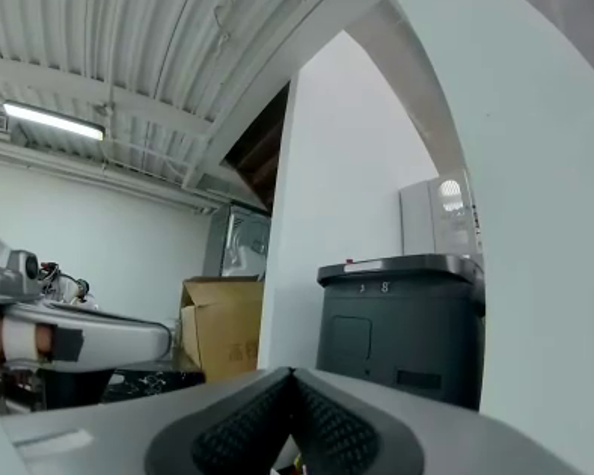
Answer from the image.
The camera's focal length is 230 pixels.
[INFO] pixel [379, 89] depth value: 2.14 m.
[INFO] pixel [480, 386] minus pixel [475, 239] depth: -0.82 m.
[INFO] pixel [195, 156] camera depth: 2.38 m.
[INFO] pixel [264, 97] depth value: 1.60 m.
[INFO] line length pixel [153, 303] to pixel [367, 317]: 3.12 m.
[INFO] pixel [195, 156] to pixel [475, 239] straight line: 2.69 m.
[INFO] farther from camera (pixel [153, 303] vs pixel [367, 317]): Pixel [153, 303].
